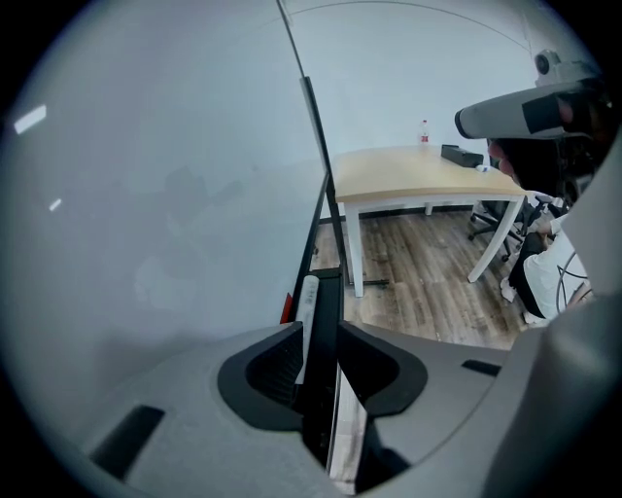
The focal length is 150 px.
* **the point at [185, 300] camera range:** 51 mm
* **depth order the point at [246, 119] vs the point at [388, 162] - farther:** the point at [388, 162]
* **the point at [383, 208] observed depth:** 1559 mm
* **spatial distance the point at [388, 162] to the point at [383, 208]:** 889 mm
